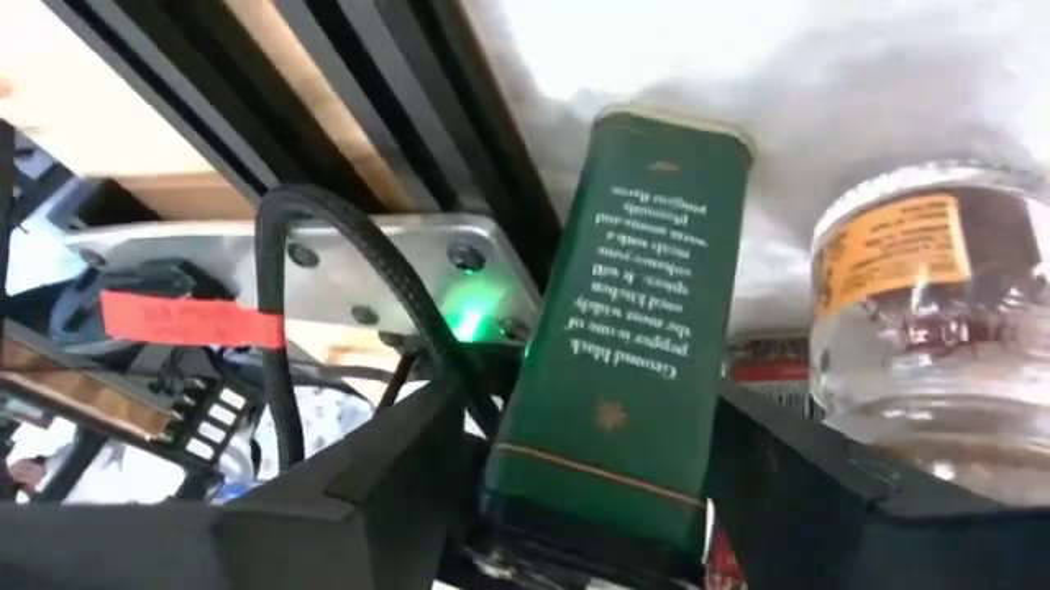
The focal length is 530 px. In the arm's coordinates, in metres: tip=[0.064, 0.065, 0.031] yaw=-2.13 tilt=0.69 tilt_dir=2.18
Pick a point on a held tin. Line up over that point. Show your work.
Held tin: at (629, 336)
Going straight down, the gripper lands at: (626, 224)
Offset right in the picture ≈ 0.007 m
Offset up in the picture ≈ 0.028 m (as if seen from straight overhead; perspective puts the point's pixel below the landing spot)
Picture right, in the arm's axes = (cos(yaw), sin(yaw)) = (cos(-2.13), sin(-2.13)) = (-0.531, -0.848)
Picture up, in the arm's axes = (-sin(yaw), cos(yaw)) = (0.848, -0.531)
Move = offset right × picture right + offset up × picture up = 0.007 × (-0.531, -0.848) + 0.028 × (0.848, -0.531) = (0.020, -0.021) m
Target = tip + move = (0.064, 0.065) + (0.020, -0.021) = (0.084, 0.044) m
Length of the move = √(0.020² + (-0.021)²) = 0.029 m
Lined up before the move (within 0.02 m)? 0.029 ≥ 0.02, so no
